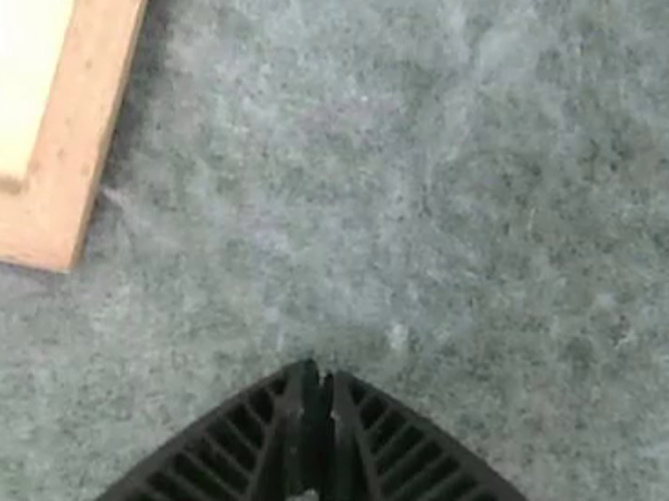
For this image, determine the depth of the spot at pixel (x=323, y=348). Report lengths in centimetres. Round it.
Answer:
Depth: 14 centimetres.
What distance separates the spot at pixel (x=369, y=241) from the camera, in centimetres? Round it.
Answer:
14 centimetres, roughly.
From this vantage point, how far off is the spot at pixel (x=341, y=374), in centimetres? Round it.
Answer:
Close to 13 centimetres.
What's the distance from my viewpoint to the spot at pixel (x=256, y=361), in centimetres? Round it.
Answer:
The spot at pixel (x=256, y=361) sits about 14 centimetres away.
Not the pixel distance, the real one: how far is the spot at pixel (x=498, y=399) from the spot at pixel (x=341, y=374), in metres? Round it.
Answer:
Around 0.03 metres.
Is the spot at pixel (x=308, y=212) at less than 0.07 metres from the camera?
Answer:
nope
